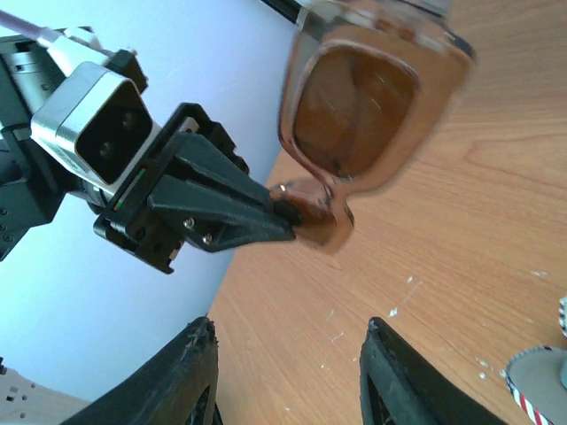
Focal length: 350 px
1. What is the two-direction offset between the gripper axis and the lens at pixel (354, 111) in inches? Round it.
right 1; up 2
